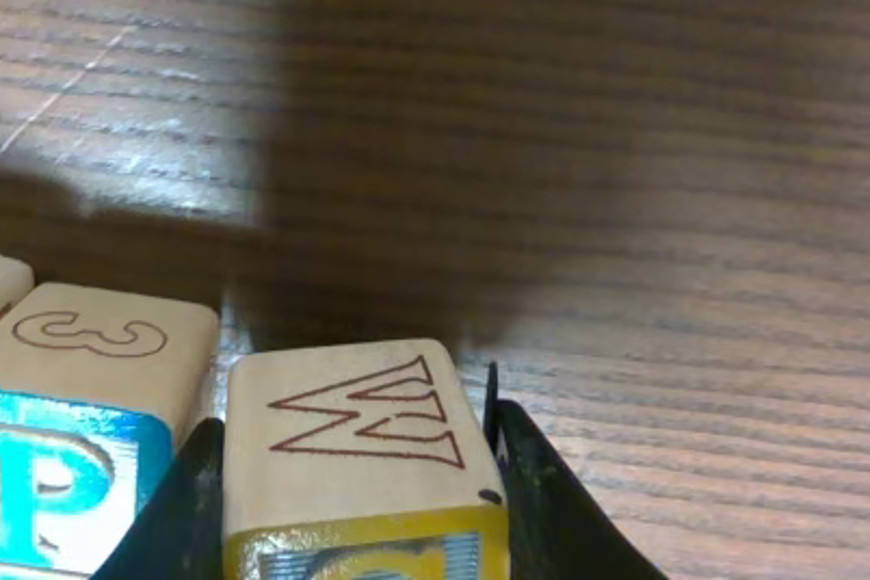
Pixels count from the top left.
Sideways, where's the cube at pixel (364, 505) compared to the fingertips (m)?
=> right by 0.003m
